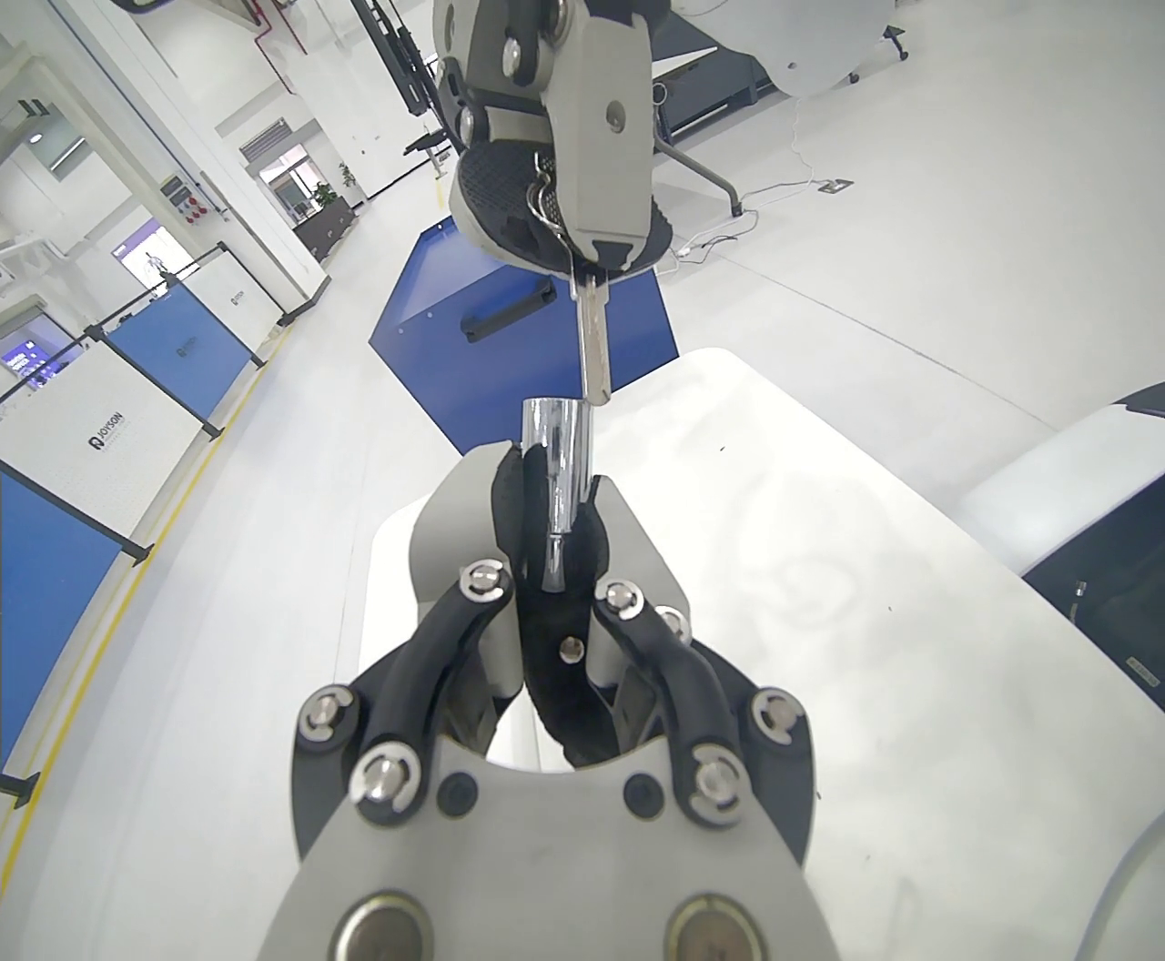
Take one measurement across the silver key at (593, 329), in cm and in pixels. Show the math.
Actual size ≈ 3.3 cm
Opposite edges: (588, 275), (601, 404)
Apparent size = √((601 - 588)² + (404 - 275)²) = 130 px
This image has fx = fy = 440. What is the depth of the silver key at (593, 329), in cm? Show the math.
Depth = focal length · actual size / apparent size = 440 · 3.3 / 130 = 11.2 cm
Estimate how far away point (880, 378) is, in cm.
123.6
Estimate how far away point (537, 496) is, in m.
0.110
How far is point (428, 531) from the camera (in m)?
0.095
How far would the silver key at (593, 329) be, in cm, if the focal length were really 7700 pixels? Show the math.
Depth = focal length · actual size / apparent size = 7700 · 3.3 / 130 = 195.5 cm
